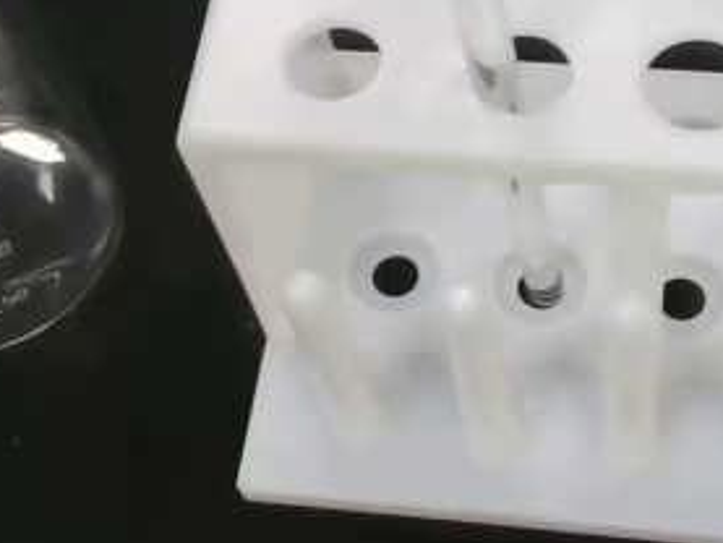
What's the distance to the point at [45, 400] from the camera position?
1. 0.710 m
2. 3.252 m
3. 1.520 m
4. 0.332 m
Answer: 4.
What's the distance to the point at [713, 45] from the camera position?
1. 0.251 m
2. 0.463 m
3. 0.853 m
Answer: 1.
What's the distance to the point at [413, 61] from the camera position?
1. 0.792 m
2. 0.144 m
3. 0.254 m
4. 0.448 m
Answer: 3.
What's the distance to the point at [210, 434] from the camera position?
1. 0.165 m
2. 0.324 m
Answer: 2.
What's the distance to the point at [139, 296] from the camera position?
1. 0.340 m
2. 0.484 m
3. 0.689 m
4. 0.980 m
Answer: 1.
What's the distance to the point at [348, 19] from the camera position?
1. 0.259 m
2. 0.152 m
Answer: 1.
